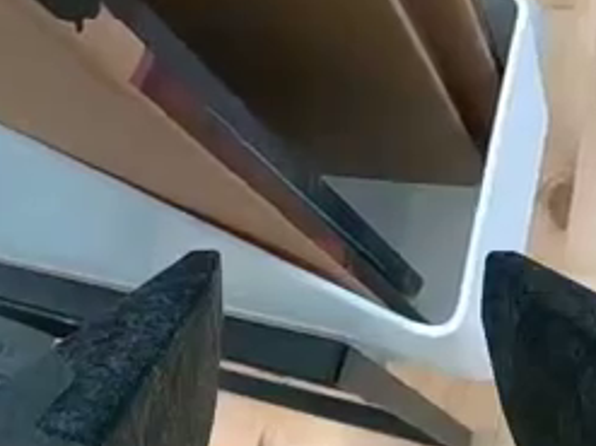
Give me the depth of the surface at [353, 326]. Report lengths in cm.
Around 18.4 cm
What's the camera's distance to the surface at [242, 251] (cm)?
Around 15.6 cm
camera to the surface at [78, 73] distance pls
Report lengths in cm.
Around 9.2 cm
Estimate how far from the lens the surface at [331, 420] is. Report lengths in cm.
Around 38.6 cm
From the camera, how far is the surface at [148, 362] (cm)?
Around 7.3 cm
So how far is the surface at [148, 362] from the surface at [78, 73] (cm)?
Around 3.9 cm
